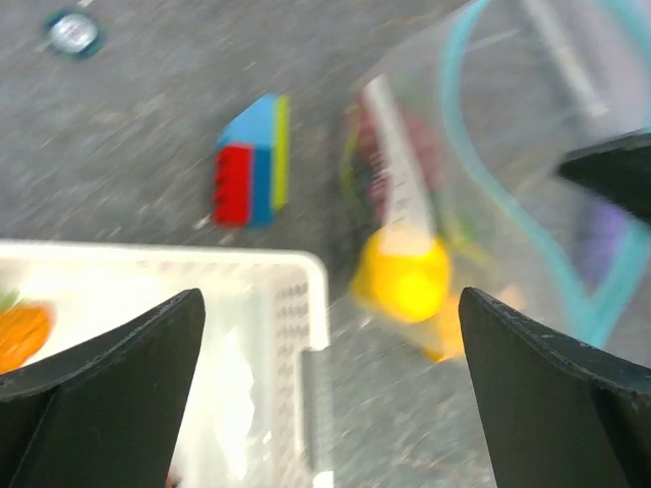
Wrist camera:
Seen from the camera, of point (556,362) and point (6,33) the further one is point (6,33).
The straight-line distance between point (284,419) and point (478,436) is 8.6 inches.
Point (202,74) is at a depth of 15.2 inches.
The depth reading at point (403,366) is 16.2 inches.
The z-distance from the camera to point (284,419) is 12.9 inches.
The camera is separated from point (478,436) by 16.9 inches.
